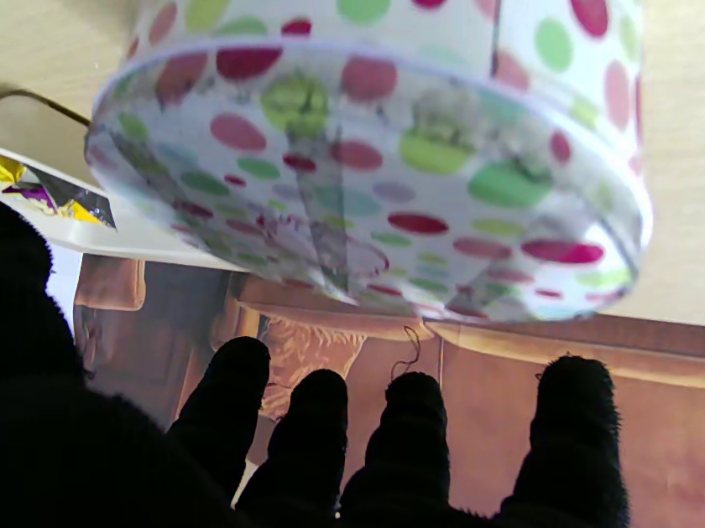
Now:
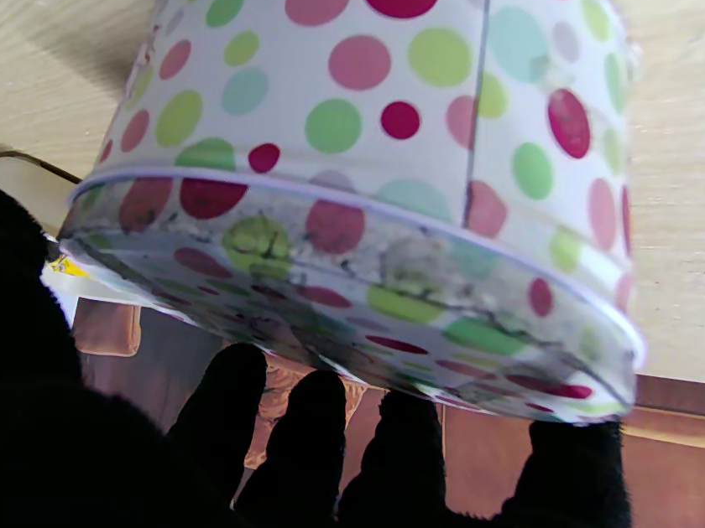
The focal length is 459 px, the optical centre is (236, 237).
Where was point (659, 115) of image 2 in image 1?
[671, 25]
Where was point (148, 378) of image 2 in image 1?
[153, 331]
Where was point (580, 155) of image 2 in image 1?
[598, 35]
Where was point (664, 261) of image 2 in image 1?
[666, 189]
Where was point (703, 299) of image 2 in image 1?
[702, 231]
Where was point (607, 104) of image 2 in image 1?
out of view
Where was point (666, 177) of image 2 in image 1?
[674, 95]
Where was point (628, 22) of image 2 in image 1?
out of view
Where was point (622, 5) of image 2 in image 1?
out of view
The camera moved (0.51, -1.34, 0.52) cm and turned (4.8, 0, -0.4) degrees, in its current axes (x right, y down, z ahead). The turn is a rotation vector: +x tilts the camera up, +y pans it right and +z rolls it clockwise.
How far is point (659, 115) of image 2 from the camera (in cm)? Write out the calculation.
Match in image 1: (671, 25)
Lens distortion: too large to triangulate
Depth by eye: about 12.1 cm
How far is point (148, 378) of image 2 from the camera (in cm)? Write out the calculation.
Match in image 1: (153, 331)
Lens distortion: small
Corrected for the turn = (153, 331) rotated by (-4.8, 0, 0.4) degrees = (150, 371)
Shift in y = 371 - 378 = -7 px, too small to triangulate
Depth by eye: about 91.9 cm
